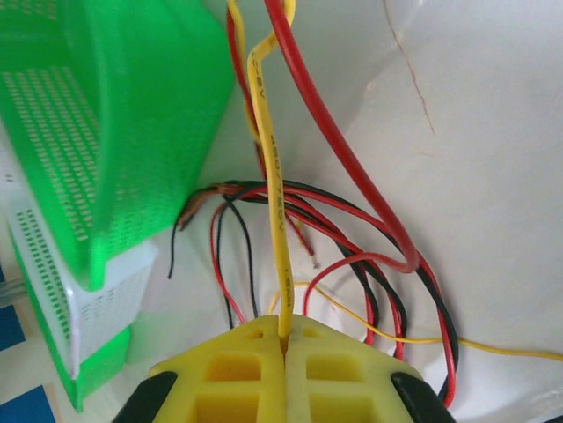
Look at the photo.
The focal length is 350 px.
Q1. For this image, determine the depth of the surface at column 160, row 182. Give it in millimetres.
A1. It's 235 millimeters away.

Q2. How far off is the surface at column 154, row 142 from whoever took this picture (millimetres)?
A2. 191 millimeters, roughly.

Q3. What's the depth to the surface at column 37, row 382 (millimetres)?
A3. Depth: 719 millimeters.

Q4. Estimate the real-world distance between the surface at column 59, row 163 and the surface at column 37, row 382. Give it in millimetres.
A4. Straight line: 621 millimeters.

Q5. Hey, which is nearer the camera, the surface at column 324, row 386 or the surface at column 179, row 91?
A5. The surface at column 324, row 386.

